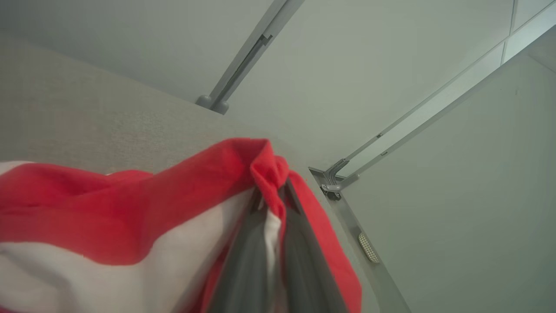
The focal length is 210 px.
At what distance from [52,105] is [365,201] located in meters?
1.21

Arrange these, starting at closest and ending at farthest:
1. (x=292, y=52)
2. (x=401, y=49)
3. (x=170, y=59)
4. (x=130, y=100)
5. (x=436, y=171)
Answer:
1. (x=130, y=100)
2. (x=170, y=59)
3. (x=292, y=52)
4. (x=401, y=49)
5. (x=436, y=171)

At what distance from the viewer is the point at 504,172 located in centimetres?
76.9

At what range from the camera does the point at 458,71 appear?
100.2 centimetres

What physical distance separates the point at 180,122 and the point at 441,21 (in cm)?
95.9

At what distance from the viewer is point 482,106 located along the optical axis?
0.87 m

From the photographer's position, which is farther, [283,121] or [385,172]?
[385,172]

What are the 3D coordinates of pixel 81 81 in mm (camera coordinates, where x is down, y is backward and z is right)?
(-93, -221, -214)

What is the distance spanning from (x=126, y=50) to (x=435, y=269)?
4.152 ft

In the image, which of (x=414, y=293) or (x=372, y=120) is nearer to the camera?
(x=414, y=293)

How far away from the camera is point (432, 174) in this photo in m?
0.95

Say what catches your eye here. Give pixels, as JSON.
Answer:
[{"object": "red cloth", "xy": [174, 191]}]

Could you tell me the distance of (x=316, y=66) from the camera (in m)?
0.72

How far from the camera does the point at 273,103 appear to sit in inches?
31.22

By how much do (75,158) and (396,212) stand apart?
3.778 ft

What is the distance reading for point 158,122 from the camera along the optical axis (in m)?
0.27

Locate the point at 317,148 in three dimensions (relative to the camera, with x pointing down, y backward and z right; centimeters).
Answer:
(-10.0, -114.5, 21.0)

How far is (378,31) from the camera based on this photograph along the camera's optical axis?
686 millimetres
